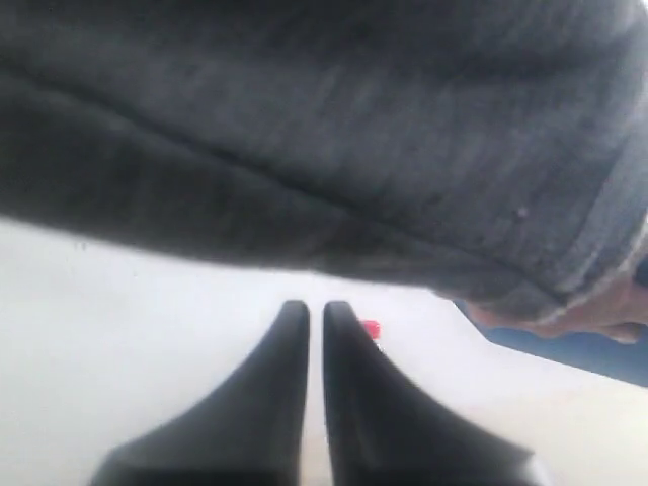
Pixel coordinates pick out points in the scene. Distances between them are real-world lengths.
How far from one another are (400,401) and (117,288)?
2.171 feet

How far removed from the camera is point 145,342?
692 mm

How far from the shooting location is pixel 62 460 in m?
0.661

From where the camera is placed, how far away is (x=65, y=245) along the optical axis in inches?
24.99

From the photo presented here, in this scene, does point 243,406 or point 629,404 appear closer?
point 243,406

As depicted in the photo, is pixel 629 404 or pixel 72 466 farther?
pixel 629 404

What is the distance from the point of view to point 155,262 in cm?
68.6

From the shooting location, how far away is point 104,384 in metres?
0.674

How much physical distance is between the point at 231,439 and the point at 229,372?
2.407ft

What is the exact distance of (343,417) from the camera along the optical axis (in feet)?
0.219

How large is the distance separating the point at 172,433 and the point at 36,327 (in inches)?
26.46

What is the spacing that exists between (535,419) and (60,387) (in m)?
0.856

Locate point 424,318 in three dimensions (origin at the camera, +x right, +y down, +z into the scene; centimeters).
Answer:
(18.4, 17.5, 89.3)

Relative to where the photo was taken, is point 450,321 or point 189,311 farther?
point 450,321

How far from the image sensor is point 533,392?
1018 mm

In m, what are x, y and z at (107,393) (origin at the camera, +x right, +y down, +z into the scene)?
(-0.289, 0.233, 0.678)

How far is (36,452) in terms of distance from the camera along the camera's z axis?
0.645m
